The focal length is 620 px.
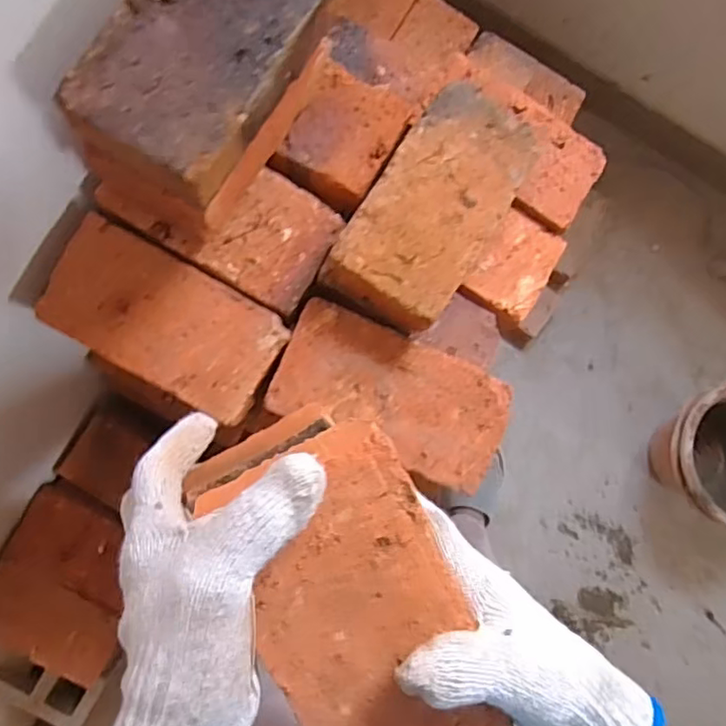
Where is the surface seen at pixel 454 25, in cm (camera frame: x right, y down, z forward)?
(13.0, -47.7, 87.7)

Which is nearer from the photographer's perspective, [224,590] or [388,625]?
[224,590]

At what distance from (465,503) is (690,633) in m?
0.526

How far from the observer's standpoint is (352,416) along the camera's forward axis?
1.657 feet

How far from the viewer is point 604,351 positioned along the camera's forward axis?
1.196 m

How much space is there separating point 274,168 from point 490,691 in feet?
1.377

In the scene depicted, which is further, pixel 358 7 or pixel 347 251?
pixel 358 7

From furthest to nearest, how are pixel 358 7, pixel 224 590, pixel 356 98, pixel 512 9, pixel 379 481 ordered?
pixel 512 9 → pixel 358 7 → pixel 356 98 → pixel 379 481 → pixel 224 590

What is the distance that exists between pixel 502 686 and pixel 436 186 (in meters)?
0.353

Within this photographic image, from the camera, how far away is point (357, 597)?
0.293 m

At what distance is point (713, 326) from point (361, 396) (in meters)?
1.028

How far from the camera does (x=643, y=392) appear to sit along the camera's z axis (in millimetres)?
1204

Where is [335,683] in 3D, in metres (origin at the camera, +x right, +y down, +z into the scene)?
(-0.013, 0.155, 0.300)

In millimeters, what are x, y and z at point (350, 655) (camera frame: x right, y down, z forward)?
(-6, 141, 299)

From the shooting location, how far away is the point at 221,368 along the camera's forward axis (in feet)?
1.636

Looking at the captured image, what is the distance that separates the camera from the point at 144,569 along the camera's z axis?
0.897ft

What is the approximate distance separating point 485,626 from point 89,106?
1.195ft

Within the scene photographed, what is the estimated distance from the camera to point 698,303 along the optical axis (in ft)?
4.094

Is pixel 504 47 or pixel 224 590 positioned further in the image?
pixel 504 47

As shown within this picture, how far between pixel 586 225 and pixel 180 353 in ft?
3.113

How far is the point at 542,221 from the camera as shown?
1.967ft

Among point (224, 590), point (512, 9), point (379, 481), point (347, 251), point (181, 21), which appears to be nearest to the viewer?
point (224, 590)

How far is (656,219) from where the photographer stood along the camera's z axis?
121.7 cm
